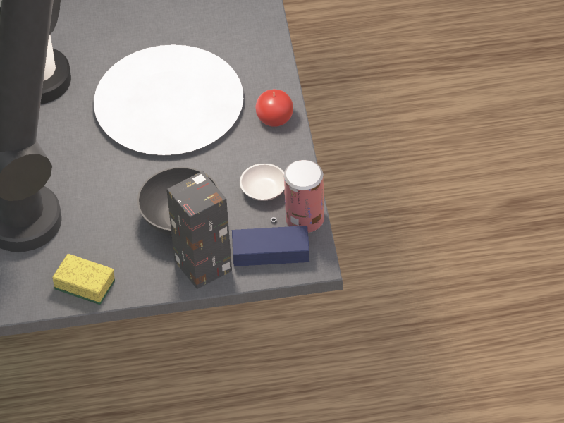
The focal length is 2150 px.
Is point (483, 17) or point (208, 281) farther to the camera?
point (483, 17)

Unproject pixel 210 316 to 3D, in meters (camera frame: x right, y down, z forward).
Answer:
(-0.146, 0.215, 4.393)

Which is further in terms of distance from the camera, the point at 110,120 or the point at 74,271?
the point at 110,120

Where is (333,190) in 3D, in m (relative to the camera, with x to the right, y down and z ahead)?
(0.109, -0.044, 4.600)

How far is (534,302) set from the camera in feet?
14.408

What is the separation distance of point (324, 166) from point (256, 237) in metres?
1.025

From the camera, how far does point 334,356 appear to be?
14.174 feet

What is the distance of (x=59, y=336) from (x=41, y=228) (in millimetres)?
746

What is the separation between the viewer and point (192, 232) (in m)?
3.498

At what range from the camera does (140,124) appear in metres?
3.851

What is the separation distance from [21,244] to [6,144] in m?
0.219

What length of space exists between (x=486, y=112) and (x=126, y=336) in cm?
96.8

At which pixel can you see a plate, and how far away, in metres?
(168, 99), 3.887 metres

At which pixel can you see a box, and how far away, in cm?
(199, 229), 350.4 cm

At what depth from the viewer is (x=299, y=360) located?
431.6cm

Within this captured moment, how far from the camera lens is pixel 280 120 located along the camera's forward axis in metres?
3.809

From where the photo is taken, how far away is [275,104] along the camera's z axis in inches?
149.53

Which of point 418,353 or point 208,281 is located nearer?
point 208,281

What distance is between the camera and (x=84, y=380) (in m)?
4.301
